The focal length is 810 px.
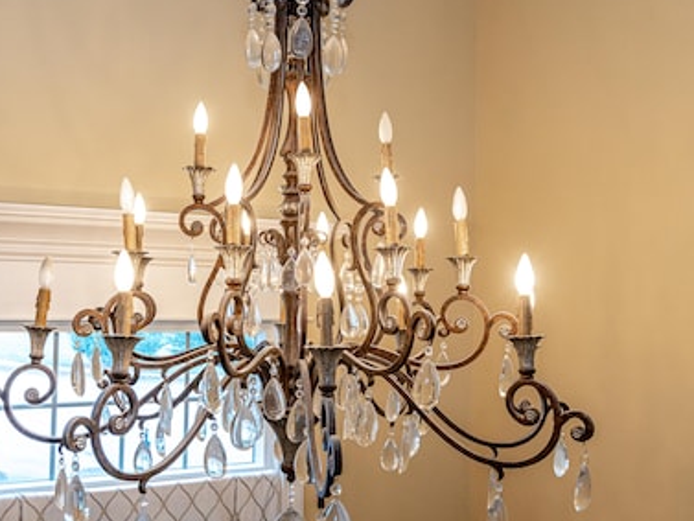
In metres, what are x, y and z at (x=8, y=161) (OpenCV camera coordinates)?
(-0.81, -0.24, 1.89)

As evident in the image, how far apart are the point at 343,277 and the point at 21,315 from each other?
944mm

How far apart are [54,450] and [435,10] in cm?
166

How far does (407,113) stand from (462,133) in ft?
0.67

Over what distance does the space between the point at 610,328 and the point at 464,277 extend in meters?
0.93

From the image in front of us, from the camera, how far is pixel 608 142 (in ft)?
6.83

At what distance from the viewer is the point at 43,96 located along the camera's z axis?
1941 mm

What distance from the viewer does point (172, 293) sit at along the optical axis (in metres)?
2.06

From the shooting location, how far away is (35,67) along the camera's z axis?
194cm

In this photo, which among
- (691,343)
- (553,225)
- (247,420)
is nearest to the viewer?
(247,420)

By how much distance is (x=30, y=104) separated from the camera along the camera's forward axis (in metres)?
1.92

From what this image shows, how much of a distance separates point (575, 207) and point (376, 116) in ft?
2.04

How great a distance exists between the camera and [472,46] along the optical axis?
8.35ft

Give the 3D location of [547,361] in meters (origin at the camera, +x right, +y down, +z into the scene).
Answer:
(0.55, 0.28, 2.24)

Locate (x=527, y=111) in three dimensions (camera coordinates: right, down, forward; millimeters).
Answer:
(514, -426, 2343)

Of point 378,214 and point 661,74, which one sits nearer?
point 378,214

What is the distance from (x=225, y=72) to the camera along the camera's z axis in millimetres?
2161

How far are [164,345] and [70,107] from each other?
653 mm

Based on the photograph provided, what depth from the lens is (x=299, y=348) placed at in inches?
43.9

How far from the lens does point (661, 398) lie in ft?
6.30

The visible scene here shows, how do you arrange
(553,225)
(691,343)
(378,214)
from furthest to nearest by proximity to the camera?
(553,225) > (691,343) > (378,214)

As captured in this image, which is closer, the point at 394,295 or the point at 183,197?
the point at 394,295
